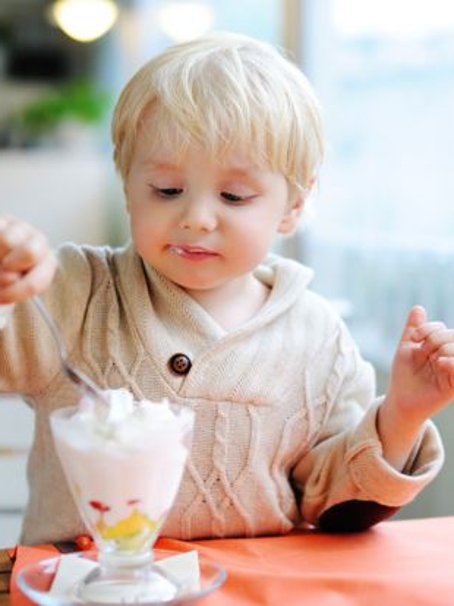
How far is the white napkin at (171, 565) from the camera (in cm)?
78.7
